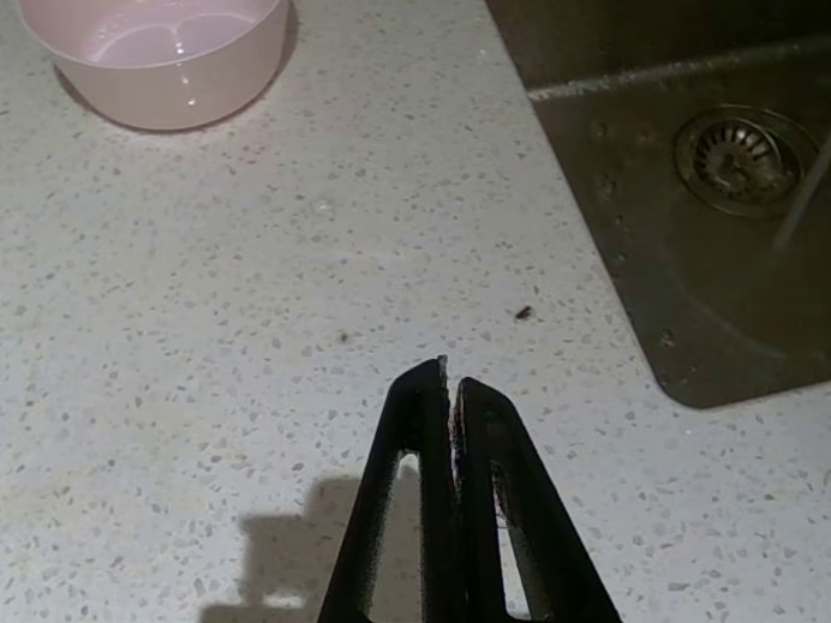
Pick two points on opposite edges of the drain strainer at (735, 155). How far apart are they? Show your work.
Physical size ≈ 10.1 cm
Opposite edges: (682, 128), (797, 186)
Apparent size = √((797 − 682)² + (186 − 128)²) = 129 px
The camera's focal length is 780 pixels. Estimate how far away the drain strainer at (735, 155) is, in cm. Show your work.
Distance = focal length × physical size / apparent size = 780 × 10.1 / 129 = 61.1 cm
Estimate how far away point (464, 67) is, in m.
0.370
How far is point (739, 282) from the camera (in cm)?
56.6
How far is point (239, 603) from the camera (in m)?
0.264
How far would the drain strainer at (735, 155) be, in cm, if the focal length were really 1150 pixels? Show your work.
Distance = focal length × physical size / apparent size = 1150 × 10.1 / 129 = 90.0 cm
